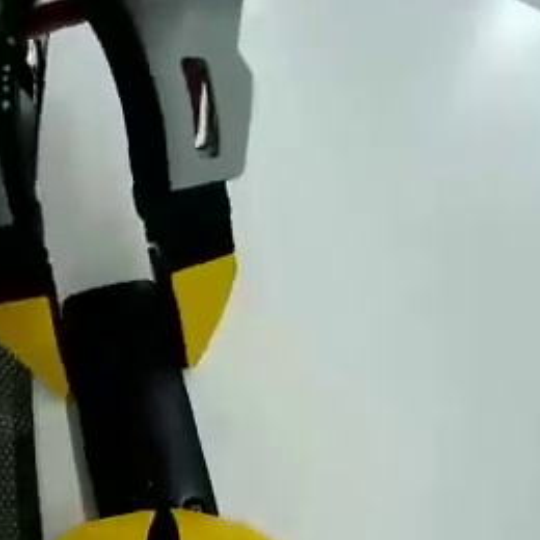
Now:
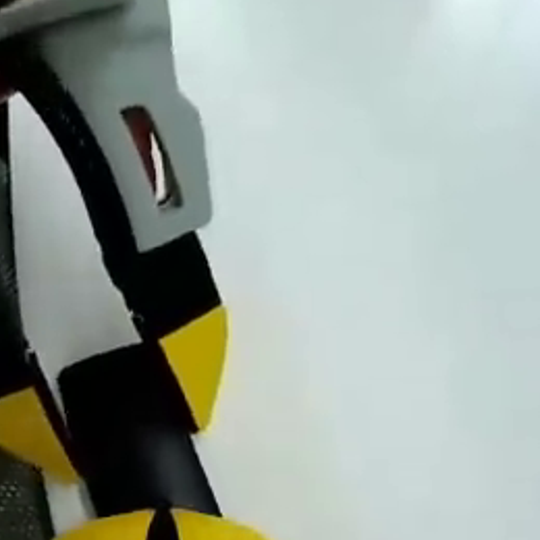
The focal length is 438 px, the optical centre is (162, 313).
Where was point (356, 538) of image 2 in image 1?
[326, 505]
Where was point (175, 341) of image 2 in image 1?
[185, 278]
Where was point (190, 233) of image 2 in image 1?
[220, 182]
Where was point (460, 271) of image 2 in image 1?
[449, 279]
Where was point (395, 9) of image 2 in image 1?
[427, 41]
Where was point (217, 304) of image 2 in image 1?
[230, 252]
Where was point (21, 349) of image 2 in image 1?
[42, 257]
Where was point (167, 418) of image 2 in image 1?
[162, 355]
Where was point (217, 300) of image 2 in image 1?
[230, 249]
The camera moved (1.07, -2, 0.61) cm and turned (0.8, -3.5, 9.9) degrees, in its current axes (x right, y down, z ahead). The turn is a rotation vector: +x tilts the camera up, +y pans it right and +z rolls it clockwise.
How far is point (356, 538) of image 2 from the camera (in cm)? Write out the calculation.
In image 1: (326, 505)
Lens distortion: too large to triangulate
Estimated depth ≈ 12.8 cm
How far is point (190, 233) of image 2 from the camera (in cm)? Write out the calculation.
In image 1: (220, 182)
Lens distortion: too large to triangulate
Estimated depth ≈ 11.2 cm
